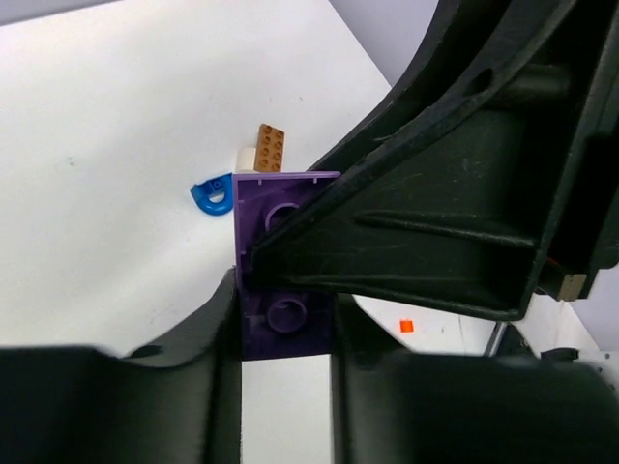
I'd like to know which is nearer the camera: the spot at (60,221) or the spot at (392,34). the spot at (60,221)
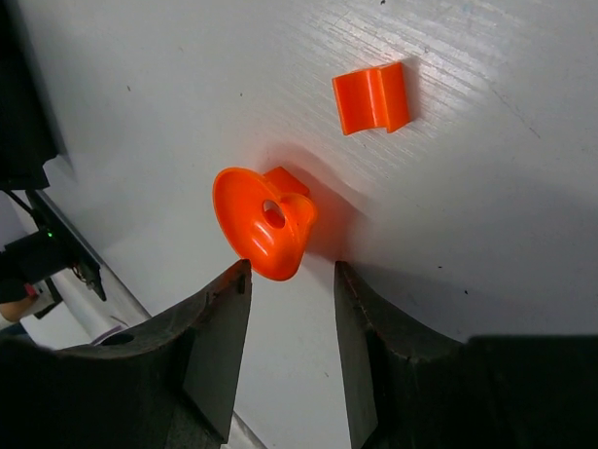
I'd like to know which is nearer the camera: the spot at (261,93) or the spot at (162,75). the spot at (261,93)
